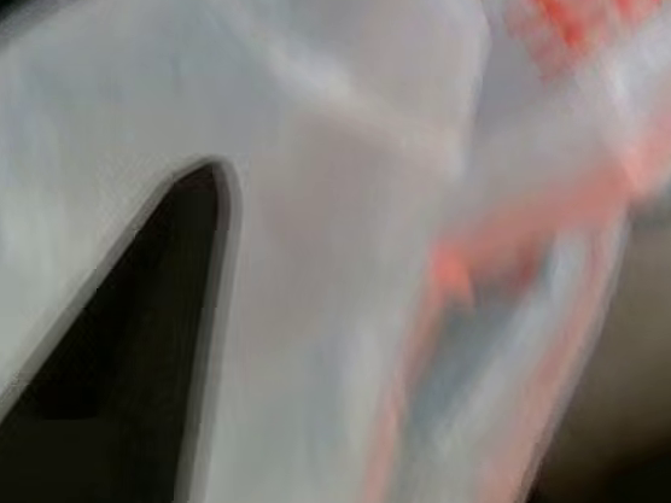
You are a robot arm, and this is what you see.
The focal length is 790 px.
Relative to the camera, the point at [634, 290] sits at a depth of 0.659 metres.
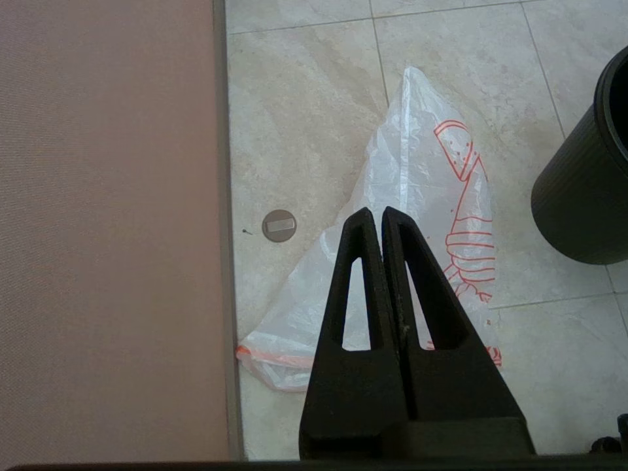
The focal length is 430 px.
Relative to the camera, the point at [150, 374] sits at a depth of 0.399 metres.
